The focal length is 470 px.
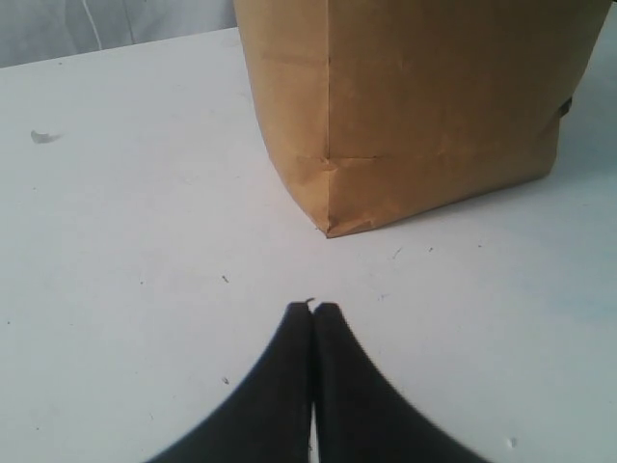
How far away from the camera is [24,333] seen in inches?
12.53

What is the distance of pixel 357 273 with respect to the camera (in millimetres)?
353

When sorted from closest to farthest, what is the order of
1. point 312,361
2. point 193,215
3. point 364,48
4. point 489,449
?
point 312,361, point 489,449, point 364,48, point 193,215

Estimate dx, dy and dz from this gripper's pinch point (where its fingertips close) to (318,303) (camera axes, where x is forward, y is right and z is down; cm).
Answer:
(21.0, 0.7, 3.3)

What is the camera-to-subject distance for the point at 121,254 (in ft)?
1.24

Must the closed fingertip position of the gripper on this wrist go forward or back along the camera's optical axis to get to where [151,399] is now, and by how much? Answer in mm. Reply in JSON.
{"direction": "forward", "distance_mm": 156}

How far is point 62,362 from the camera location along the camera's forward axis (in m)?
0.30

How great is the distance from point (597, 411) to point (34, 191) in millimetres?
469

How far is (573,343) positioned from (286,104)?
0.25 meters

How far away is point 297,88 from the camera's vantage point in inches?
13.17

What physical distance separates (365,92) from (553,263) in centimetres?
19.1

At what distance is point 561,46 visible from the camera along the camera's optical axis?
0.33m

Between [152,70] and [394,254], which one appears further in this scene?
[152,70]

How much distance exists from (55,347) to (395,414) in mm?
299

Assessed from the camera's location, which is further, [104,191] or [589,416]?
[104,191]

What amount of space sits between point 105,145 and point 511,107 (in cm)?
39.3

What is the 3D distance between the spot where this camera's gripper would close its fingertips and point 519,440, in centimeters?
19.3

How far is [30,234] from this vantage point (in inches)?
15.64

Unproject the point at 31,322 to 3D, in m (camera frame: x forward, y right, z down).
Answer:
(0.326, -0.187, 0.076)

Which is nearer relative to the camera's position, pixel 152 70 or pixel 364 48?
pixel 364 48

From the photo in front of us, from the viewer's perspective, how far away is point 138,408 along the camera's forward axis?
272 millimetres

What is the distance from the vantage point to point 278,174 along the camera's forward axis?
0.45m

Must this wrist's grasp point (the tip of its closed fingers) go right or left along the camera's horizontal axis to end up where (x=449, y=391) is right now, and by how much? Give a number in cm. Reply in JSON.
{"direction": "right", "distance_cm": 8.0}

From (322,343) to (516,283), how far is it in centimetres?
28.7

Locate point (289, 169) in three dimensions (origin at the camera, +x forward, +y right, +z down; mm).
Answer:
(389, -14, -34)

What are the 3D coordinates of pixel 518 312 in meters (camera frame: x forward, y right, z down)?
(0.321, 0.142, 0.068)

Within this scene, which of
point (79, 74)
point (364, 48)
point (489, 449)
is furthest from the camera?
point (79, 74)
